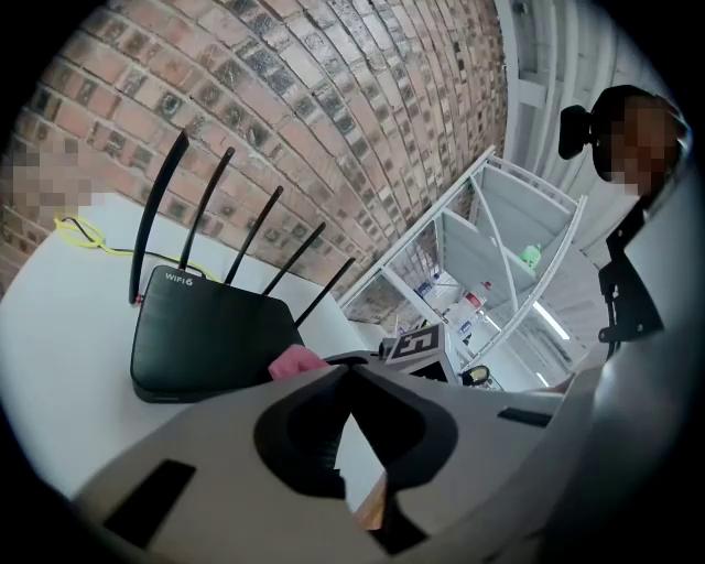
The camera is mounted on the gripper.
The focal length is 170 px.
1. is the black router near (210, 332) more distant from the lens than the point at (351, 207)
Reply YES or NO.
NO
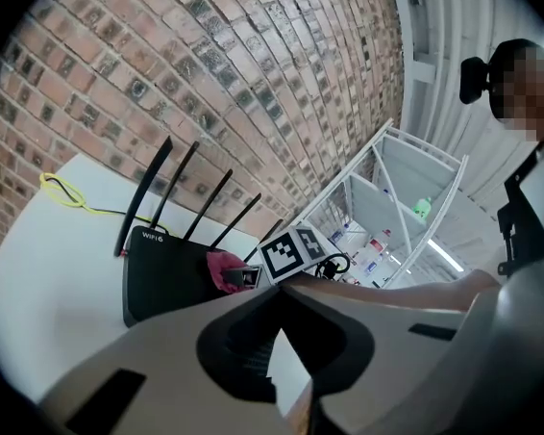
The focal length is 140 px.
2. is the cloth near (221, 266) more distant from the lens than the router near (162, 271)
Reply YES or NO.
YES
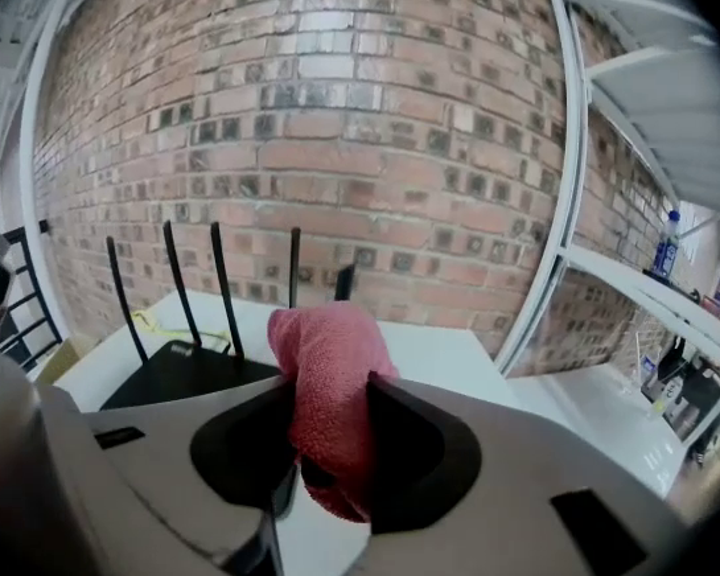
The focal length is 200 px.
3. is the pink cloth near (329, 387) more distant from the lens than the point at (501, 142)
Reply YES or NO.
NO
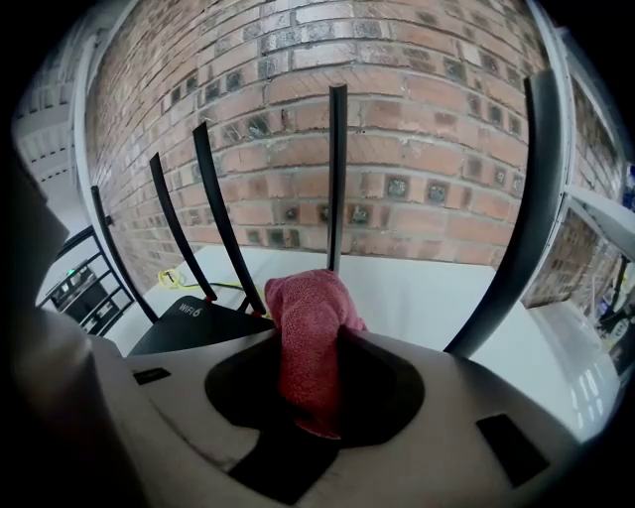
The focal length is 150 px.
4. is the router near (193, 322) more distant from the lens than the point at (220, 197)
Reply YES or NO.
YES
